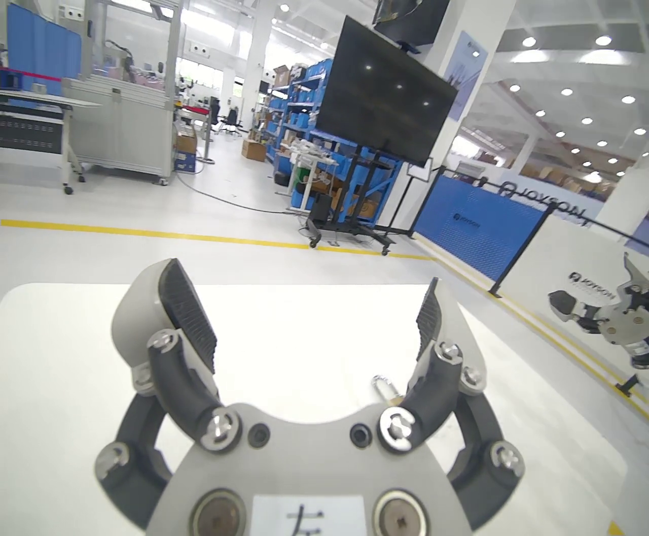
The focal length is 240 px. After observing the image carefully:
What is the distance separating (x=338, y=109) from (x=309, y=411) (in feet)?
7.300

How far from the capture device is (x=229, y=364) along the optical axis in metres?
0.335

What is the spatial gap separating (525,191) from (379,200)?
1606 mm

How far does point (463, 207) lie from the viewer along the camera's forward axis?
3078 millimetres

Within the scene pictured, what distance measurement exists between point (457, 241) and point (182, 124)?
415.2cm

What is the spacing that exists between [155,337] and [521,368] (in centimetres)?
74.9

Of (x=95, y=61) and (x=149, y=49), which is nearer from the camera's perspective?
(x=95, y=61)

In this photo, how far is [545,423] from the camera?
42.0 centimetres

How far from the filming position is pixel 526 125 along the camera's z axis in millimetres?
4363

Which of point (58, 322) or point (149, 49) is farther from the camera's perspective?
point (149, 49)

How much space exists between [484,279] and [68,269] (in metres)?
3.776

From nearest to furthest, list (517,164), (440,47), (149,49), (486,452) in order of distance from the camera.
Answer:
(486,452) < (149,49) < (440,47) < (517,164)

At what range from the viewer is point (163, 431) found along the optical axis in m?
0.244

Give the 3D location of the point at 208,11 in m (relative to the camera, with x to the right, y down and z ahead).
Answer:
(-2.422, -5.824, 5.039)

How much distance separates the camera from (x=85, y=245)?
1.456m

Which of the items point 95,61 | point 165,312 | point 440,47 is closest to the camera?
point 165,312

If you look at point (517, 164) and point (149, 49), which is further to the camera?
point (517, 164)

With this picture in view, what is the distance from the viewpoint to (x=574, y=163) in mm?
4057

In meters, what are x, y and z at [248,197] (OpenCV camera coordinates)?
(-0.883, -0.941, 3.225)

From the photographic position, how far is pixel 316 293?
54.4 cm

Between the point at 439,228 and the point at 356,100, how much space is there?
215.8cm

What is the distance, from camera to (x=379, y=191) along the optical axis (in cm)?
319.5

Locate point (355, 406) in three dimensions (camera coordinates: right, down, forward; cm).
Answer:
(5.8, 19.8, 34.2)
